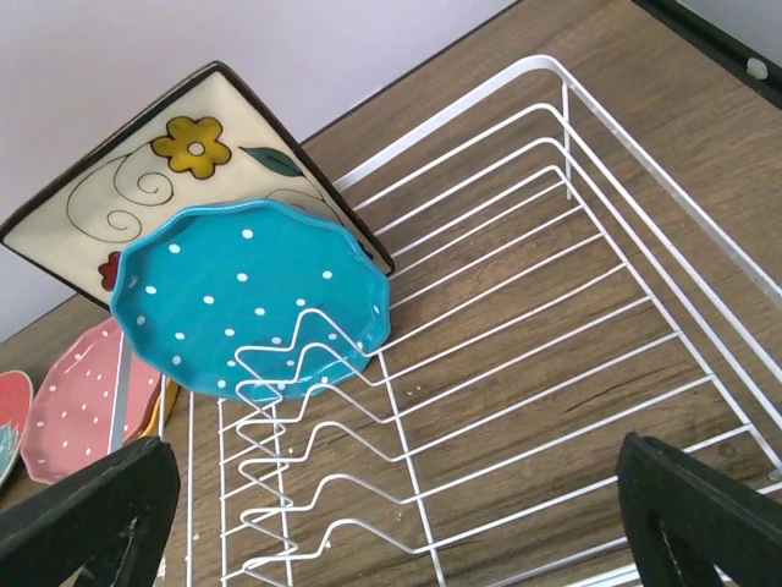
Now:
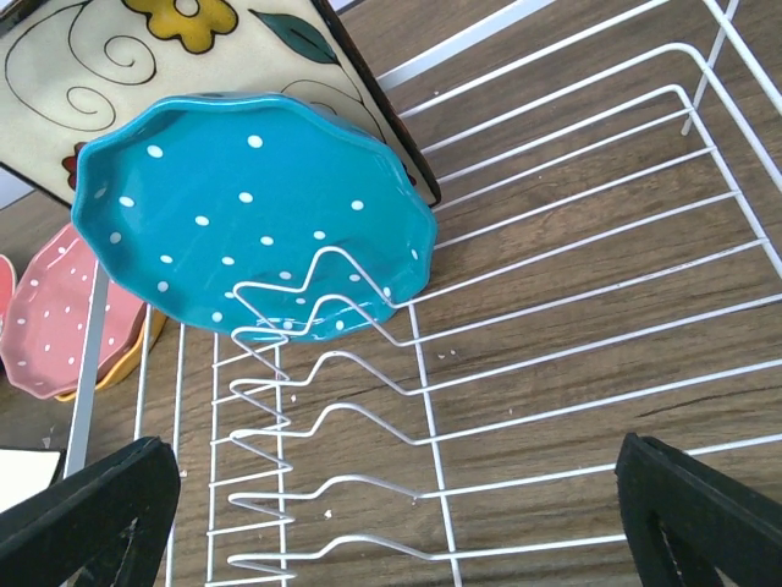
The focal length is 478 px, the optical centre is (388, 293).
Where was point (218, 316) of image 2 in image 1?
[222, 383]
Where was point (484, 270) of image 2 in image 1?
[435, 318]
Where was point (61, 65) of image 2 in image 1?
[106, 197]
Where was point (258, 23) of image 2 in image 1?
[245, 155]
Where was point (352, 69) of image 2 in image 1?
[313, 177]
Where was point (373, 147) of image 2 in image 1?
[334, 228]
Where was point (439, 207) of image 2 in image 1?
[394, 275]
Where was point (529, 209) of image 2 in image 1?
[464, 265]
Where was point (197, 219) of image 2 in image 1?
[205, 299]
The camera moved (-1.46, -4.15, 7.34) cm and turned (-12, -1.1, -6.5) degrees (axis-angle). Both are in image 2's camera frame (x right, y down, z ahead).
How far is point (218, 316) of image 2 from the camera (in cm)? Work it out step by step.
Match in image 1: (222, 383)
Lens distortion: small
With the camera's turn undone = (222, 383) rotated by (12, 1.1, 6.5) degrees = (231, 263)
Parallax in y = 263 − 316 = -53 px
Pixels from centre = 263 − 293 = -30 px
Depth = (focal length × move down − pixels from centre × move ahead) / parallax = (478 × (-4.15) − (-30) × 7.34) / (-53) = (-1983.7 − (-220.2)) / (-53) = -1763.5 / (-53) = 33.3 cm
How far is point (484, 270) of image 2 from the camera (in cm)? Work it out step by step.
Match in image 1: (435, 318)
Lens distortion: small
With the camera's turn undone = (435, 318) rotated by (12, 1.1, 6.5) degrees = (447, 223)
Parallax in y = 223 − 270 = -47 px
Pixels from centre = 223 − 293 = -70 px
Depth = (focal length × move down − pixels from centre × move ahead) / parallax = (478 × (-4.15) − (-70) × 7.34) / (-47) = (-1983.7 − (-513.8)) / (-47) = -1469.9 / (-47) = 31.3 cm
